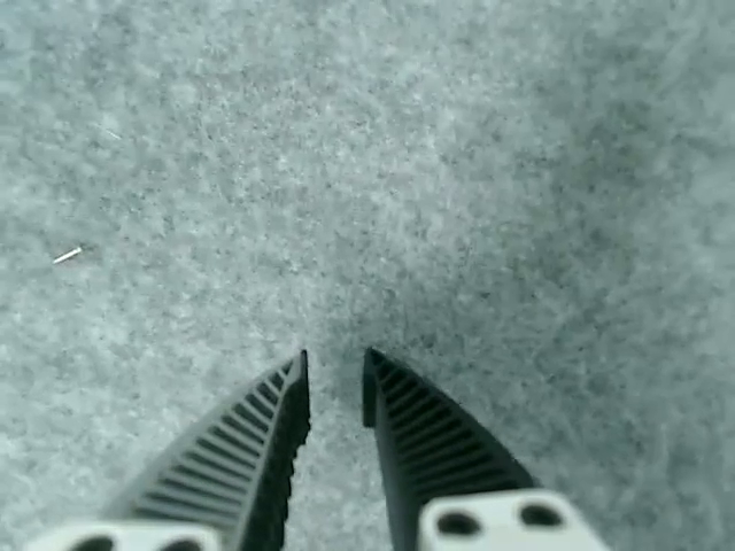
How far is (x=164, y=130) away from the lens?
12.6 cm

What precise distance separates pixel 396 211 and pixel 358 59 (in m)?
0.04

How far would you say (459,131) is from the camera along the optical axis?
12.8 centimetres

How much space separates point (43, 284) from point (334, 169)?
0.08 m

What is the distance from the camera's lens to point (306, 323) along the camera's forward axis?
0.428 feet

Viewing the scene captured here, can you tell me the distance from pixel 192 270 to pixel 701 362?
133 millimetres

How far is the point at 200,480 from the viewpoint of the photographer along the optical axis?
8.2cm

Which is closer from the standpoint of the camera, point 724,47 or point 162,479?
point 162,479

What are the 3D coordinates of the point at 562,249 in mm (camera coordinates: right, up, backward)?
(52, 5, -132)

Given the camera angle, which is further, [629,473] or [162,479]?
[629,473]

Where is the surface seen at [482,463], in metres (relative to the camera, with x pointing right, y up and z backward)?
(0.021, -0.032, -0.086)

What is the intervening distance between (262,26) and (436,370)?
9.4cm

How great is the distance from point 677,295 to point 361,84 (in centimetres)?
9.6

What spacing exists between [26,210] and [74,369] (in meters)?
0.04

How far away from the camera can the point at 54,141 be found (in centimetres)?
12.6

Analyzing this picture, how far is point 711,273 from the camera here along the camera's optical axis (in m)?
0.14

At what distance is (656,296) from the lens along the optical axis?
0.13 meters

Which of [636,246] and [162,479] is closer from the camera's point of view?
[162,479]

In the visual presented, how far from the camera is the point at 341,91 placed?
0.13 metres

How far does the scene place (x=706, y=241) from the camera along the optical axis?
5.27 inches

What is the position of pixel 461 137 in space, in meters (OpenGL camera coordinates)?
(0.026, 0.033, -0.128)
